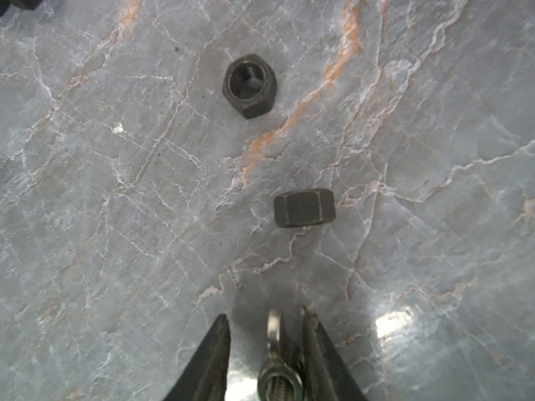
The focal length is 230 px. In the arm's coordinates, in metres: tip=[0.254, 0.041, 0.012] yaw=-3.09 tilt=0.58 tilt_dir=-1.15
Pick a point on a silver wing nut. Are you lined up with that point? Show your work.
Silver wing nut: pixel (278, 383)
Where the gripper would land: (265, 320)
Gap right in the picture ~ 0.007 m
Gap up in the picture ~ -0.019 m
Picture right, in the arm's axes = (cos(yaw), sin(yaw)) = (cos(-3.09), sin(-3.09)) = (-0.999, -0.052)
Picture up, in the arm's axes = (-sin(yaw), cos(yaw)) = (0.052, -0.999)
Move = gap right * picture right + gap up * picture up = 0.007 * (-0.999, -0.052) + (-0.019) * (0.052, -0.999) = (-0.008, 0.019) m
Goal = tip + move = (0.254, 0.041) + (-0.008, 0.019) = (0.246, 0.060) m
Length of the move = sqrt((-0.008)**2 + 0.019**2) = 0.021 m
Lined up (within 0.02 m)? 0.021 >= 0.02, so no
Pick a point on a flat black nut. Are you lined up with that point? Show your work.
Flat black nut: pixel (250, 85)
Where the gripper would land: (265, 320)
Gap right in the picture ~ -0.005 m
Gap up in the picture ~ 0.097 m
Picture right, in the arm's axes = (cos(yaw), sin(yaw)) = (cos(-3.09), sin(-3.09)) = (-0.999, -0.052)
Picture up, in the arm's axes = (-sin(yaw), cos(yaw)) = (0.052, -0.999)
Move = gap right * picture right + gap up * picture up = -0.005 * (-0.999, -0.052) + 0.097 * (0.052, -0.999) = (0.010, -0.097) m
Goal = tip + move = (0.254, 0.041) + (0.010, -0.097) = (0.264, -0.056) m
Length of the move = sqrt(0.010**2 + (-0.097)**2) = 0.098 m
Lined up (within 0.02 m)? 0.098 >= 0.02, so no
